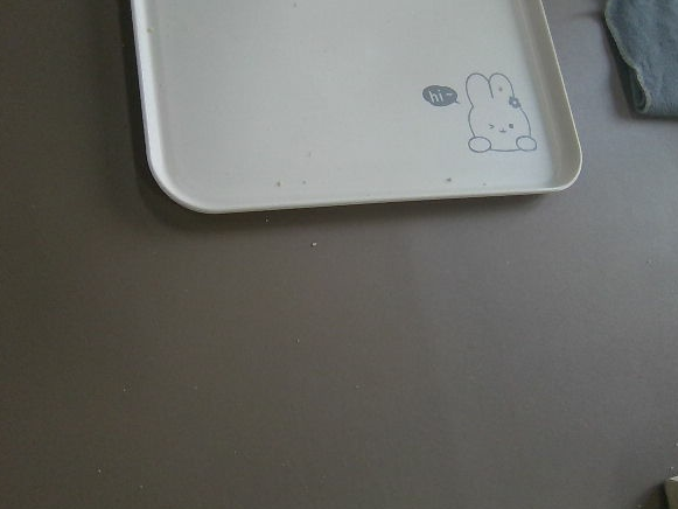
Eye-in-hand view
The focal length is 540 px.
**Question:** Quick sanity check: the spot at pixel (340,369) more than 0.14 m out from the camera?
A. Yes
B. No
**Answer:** A.

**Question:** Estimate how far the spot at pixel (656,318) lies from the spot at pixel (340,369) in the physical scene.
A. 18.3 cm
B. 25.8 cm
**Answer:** B.

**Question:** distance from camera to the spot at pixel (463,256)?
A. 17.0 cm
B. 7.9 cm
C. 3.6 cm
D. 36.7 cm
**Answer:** D.

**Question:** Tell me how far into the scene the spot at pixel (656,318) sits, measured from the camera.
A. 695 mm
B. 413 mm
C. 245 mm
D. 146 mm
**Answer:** B.

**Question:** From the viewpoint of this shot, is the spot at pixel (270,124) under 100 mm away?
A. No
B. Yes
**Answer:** A.

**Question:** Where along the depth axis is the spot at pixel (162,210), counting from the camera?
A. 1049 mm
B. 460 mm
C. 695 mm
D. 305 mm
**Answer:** D.

